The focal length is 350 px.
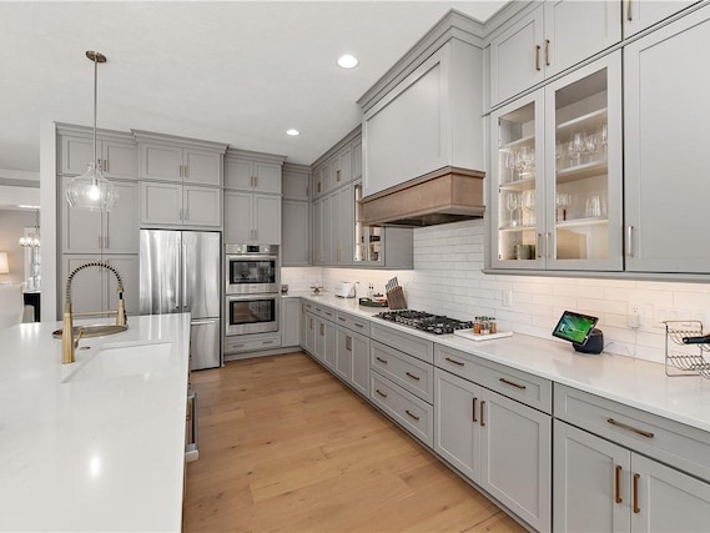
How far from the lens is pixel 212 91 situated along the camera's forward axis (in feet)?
10.5

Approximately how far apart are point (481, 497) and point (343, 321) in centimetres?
213

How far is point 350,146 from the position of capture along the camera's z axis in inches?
170

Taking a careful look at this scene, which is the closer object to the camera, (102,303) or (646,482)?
(646,482)

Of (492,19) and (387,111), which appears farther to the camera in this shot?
(387,111)

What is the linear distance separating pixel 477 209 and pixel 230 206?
363cm

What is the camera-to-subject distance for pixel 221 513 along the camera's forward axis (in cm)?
200

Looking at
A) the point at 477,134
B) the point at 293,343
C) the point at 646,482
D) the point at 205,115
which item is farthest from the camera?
the point at 293,343

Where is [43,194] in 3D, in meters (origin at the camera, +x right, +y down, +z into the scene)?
(-3.42, -0.79, 3.91)

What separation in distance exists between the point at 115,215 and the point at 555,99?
4.66 m

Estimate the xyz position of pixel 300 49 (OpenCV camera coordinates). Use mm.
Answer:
(-396, -1572, 2558)

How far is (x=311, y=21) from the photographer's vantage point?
2.28 meters

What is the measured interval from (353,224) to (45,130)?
139 inches

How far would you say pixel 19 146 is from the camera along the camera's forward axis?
4722 mm

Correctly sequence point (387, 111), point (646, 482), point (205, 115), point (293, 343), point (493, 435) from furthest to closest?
point (293, 343)
point (205, 115)
point (387, 111)
point (493, 435)
point (646, 482)

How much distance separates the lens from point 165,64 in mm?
2758

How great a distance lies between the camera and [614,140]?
1.65 meters

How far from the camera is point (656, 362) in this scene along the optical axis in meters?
1.77

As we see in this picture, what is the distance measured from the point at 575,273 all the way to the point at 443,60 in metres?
1.60

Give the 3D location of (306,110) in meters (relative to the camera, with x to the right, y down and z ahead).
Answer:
(-0.49, -1.59, 3.60)

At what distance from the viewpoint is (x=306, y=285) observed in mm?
5820

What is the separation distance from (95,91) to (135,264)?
83.2 inches
